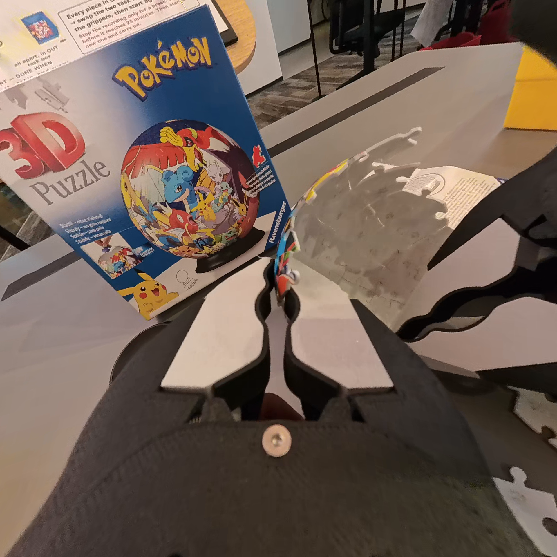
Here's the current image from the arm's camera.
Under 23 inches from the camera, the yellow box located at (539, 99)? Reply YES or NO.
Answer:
YES
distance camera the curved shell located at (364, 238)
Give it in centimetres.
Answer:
It's 16.1 centimetres away.
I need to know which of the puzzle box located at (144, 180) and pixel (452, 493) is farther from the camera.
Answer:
The puzzle box located at (144, 180) is farther.
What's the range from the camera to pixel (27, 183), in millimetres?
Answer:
It's roughly 170 millimetres from the lens.
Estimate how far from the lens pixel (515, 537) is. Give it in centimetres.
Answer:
I'd say 4.0 centimetres.
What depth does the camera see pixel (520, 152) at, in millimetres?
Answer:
Approximately 266 millimetres.
